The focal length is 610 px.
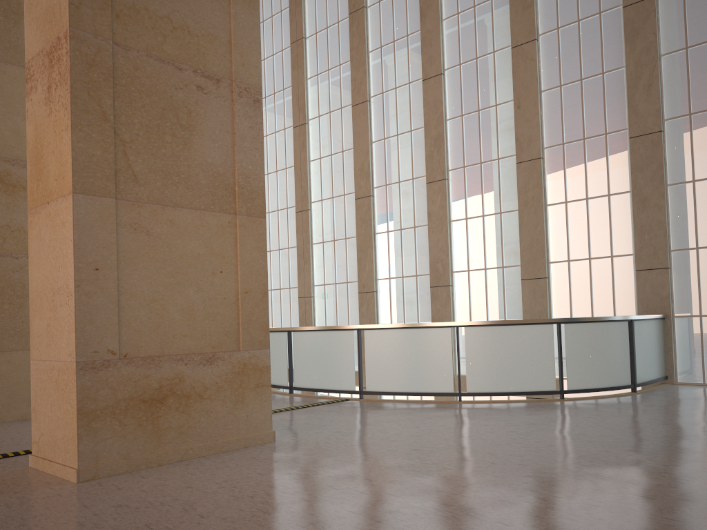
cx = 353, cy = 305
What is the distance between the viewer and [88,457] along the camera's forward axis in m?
7.46

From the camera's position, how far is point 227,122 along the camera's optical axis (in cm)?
926

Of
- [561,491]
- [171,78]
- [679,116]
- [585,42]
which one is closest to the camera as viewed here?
[561,491]

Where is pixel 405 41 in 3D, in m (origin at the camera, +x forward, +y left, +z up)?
(21.35, -1.82, 9.23)

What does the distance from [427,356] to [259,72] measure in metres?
7.01

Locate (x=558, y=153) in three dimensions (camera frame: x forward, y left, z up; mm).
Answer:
(17560, -5904, 4356)

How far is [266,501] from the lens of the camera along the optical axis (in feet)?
20.7

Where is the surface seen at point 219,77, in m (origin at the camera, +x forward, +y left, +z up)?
(9.19, 2.02, 3.42)

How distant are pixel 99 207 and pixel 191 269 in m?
1.52

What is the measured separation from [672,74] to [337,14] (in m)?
13.0

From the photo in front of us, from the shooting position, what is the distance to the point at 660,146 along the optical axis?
15.6 m

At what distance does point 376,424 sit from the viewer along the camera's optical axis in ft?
35.5

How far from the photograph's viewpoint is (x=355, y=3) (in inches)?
896

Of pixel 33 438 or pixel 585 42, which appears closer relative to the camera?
pixel 33 438

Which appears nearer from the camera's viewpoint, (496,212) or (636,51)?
(636,51)

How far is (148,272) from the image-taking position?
8.20 metres

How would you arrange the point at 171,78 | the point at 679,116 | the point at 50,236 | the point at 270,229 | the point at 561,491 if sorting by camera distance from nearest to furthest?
the point at 561,491, the point at 50,236, the point at 171,78, the point at 679,116, the point at 270,229

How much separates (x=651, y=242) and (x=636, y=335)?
3.07 metres

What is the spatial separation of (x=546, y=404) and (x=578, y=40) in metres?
10.8

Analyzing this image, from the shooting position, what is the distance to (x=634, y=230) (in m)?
16.0

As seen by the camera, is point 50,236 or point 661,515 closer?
point 661,515

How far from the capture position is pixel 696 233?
15122mm

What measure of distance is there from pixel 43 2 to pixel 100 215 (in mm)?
3045
